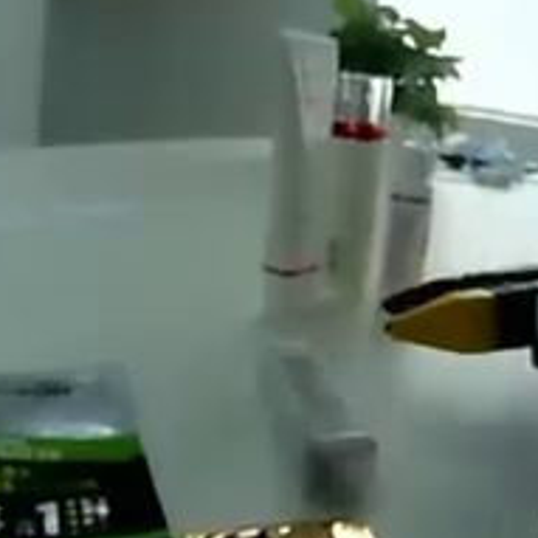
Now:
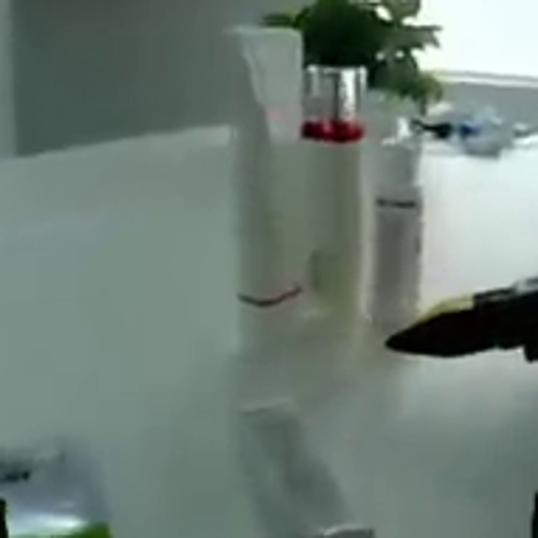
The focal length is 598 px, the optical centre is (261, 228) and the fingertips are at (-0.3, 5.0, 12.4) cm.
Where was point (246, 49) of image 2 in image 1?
[291, 50]
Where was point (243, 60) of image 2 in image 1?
[288, 58]
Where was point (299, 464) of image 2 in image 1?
[314, 391]
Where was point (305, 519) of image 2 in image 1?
[315, 428]
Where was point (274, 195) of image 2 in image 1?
[303, 181]
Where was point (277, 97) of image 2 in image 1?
[313, 92]
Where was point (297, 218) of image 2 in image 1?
[321, 205]
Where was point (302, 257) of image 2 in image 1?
[323, 241]
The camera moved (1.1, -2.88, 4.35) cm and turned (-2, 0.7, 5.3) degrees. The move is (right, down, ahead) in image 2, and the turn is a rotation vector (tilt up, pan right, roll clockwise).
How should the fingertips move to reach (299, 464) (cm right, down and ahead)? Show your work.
Match in image 1: (314, 391)
Lens distortion: too large to triangulate
Depth ~ 20.3 cm
Right of the camera ~ 1.3 cm
Down from the camera ~ 8.5 cm
Offset = (right, down, depth) - fingertips = (1.3, 8.5, 20.3) - (-0.3, 5.0, 12.4) = (1.6, 3.5, 7.9) cm
Between the fingers? no
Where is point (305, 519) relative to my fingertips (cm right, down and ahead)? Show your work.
Match in image 1: (315, 428)
Lens distortion: too large to triangulate
Depth ~ 17.6 cm
Right of the camera ~ 1.4 cm
Down from the camera ~ 9.4 cm
Offset = (right, down, depth) - fingertips = (1.4, 9.4, 17.6) - (-0.3, 5.0, 12.4) = (1.7, 4.4, 5.2) cm
Between the fingers? no
